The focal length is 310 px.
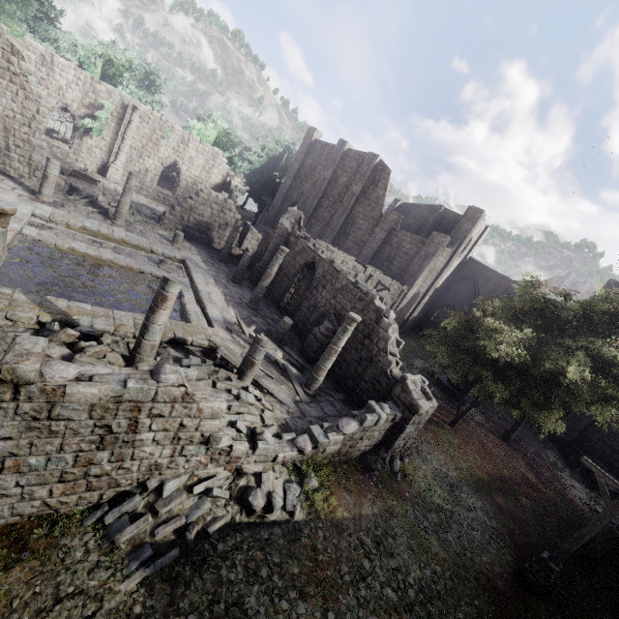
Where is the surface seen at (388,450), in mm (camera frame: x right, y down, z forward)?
(3176, 5669, 12469)

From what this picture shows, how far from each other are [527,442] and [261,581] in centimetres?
2280

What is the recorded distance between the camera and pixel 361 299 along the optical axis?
610 inches

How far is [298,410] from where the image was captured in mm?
11922

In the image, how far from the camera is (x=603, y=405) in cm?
1447

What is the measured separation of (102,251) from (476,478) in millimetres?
21601

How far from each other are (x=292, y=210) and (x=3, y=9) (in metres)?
26.9

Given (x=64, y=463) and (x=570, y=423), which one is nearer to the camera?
(x=64, y=463)

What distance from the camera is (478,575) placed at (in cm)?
1009

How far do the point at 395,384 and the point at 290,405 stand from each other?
4.73m

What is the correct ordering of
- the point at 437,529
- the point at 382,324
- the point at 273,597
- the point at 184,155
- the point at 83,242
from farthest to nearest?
the point at 184,155
the point at 83,242
the point at 382,324
the point at 437,529
the point at 273,597

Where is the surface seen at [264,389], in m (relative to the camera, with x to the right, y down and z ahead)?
(-1.71, 3.03, 11.77)

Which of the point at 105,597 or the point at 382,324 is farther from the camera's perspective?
the point at 382,324

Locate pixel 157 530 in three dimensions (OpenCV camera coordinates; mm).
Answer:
(-3307, 4798, 6719)

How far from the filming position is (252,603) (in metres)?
6.66

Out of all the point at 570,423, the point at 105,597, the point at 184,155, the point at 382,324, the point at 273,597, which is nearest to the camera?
the point at 105,597

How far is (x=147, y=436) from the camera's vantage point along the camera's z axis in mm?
6516

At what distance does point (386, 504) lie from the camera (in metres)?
10.9

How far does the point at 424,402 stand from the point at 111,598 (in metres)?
10.5

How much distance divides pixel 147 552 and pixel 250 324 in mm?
10675

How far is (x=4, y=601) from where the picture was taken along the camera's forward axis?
5098 millimetres

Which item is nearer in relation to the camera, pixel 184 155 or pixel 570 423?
pixel 570 423

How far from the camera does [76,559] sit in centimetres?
594
